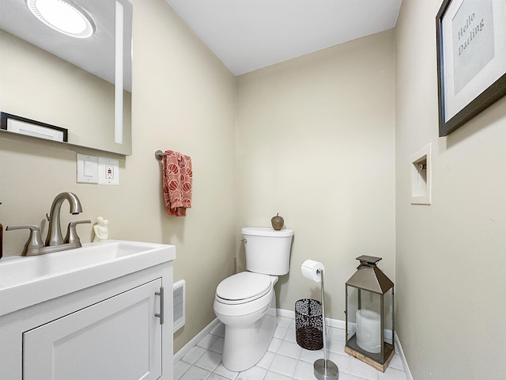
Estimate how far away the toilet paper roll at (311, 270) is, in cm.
136.9
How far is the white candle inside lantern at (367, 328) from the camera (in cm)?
141.8
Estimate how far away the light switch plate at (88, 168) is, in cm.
98.2
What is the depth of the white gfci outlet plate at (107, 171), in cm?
106.3
